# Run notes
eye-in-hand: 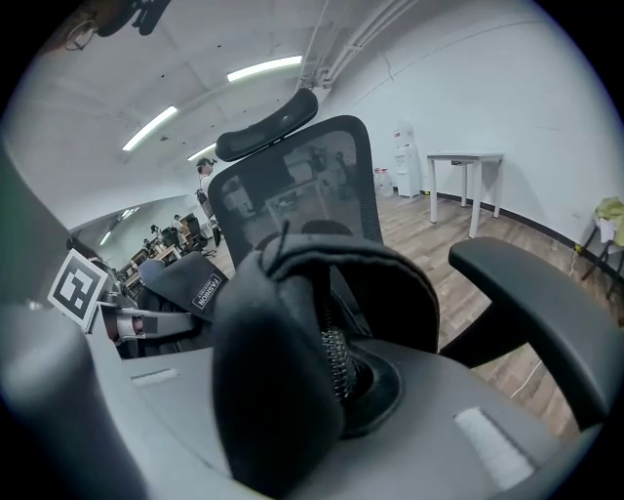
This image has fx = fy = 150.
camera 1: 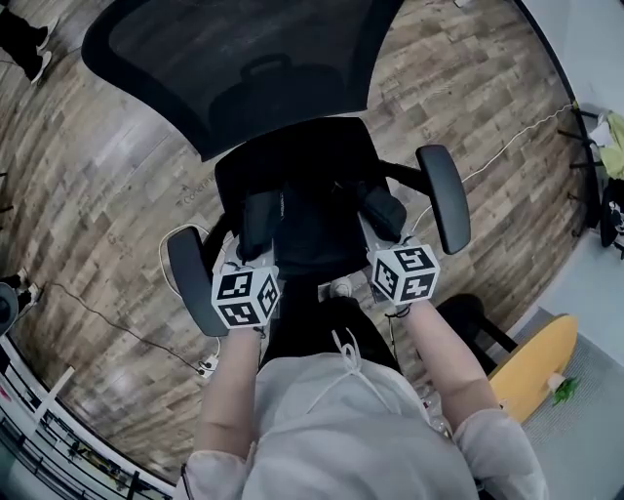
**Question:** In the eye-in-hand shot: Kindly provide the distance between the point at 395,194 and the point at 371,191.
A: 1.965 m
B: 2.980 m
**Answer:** B

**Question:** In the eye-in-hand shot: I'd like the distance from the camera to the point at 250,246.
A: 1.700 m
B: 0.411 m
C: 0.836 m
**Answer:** B

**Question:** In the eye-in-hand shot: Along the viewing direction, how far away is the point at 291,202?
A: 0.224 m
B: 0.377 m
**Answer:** B

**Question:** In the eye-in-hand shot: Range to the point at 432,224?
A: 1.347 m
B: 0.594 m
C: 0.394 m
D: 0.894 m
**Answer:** A

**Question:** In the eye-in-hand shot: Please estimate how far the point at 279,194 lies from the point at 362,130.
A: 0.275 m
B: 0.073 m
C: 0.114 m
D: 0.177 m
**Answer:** A

